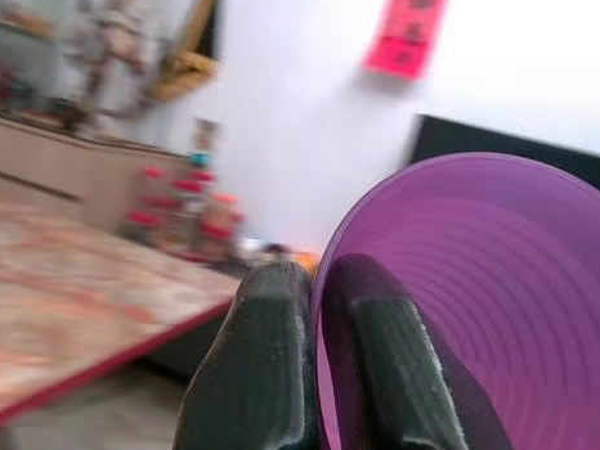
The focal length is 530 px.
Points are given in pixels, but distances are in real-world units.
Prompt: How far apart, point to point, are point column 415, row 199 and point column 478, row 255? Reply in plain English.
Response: My estimate is 0.026m.

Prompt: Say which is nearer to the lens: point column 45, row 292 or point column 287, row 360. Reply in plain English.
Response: Closer: point column 287, row 360

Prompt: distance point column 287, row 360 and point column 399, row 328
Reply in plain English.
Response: ~0.016m

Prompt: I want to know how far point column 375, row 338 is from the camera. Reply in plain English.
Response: 0.068m or so.

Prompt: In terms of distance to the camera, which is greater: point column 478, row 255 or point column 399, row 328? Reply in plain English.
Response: Point column 478, row 255 is the farther one.

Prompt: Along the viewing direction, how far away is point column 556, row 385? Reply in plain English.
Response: Estimated at 0.126m.

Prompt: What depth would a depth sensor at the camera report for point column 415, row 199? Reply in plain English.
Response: The depth is 0.121m.

